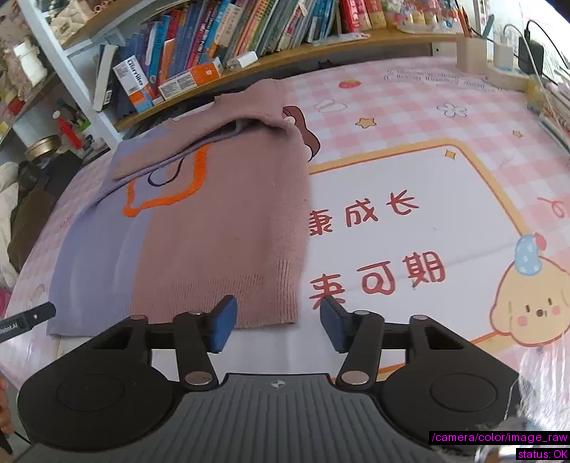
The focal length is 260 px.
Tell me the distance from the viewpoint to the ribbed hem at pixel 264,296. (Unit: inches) ~7.2 in.
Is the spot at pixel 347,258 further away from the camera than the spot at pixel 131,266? Nope.
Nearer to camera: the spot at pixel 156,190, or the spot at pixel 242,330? The spot at pixel 242,330.
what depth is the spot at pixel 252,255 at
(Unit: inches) ~8.1 in.
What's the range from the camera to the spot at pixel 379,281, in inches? ~6.7 in.
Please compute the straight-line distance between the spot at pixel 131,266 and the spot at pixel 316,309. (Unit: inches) ~7.5 in.
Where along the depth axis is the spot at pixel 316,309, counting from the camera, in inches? ~6.8 in.
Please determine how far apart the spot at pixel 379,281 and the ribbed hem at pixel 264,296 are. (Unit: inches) ~3.1 in.
